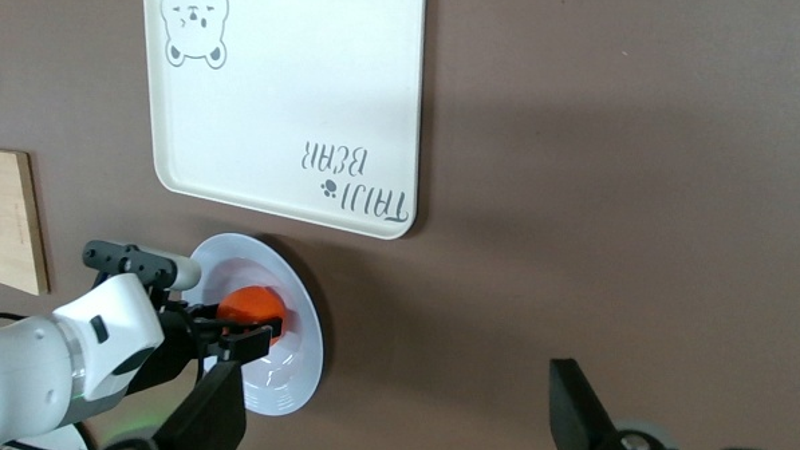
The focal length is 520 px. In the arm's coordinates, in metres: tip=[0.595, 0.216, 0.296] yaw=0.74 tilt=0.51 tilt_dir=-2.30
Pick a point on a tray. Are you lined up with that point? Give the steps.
Tray: pixel (287, 62)
Spot straight below the gripper: (593, 196)
Offset right in the picture ≈ -0.313 m
Offset up in the picture ≈ 0.118 m
Picture right, in the arm's axes = (cos(yaw), sin(yaw)) = (cos(0.74), sin(0.74)) = (0.738, 0.674)
Picture up, in the arm's axes = (-sin(yaw), cos(yaw)) = (-0.674, 0.738)
Move = offset right * picture right + offset up * picture up = -0.313 * (0.738, 0.674) + 0.118 * (-0.674, 0.738) = (-0.311, -0.124) m
Target = tip + move = (0.595, 0.216) + (-0.311, -0.124) = (0.284, 0.092) m
Length of the move = sqrt((-0.311)^2 + (-0.124)^2) = 0.335 m
Lined up (within 0.02 m)? 0.335 >= 0.02, so no
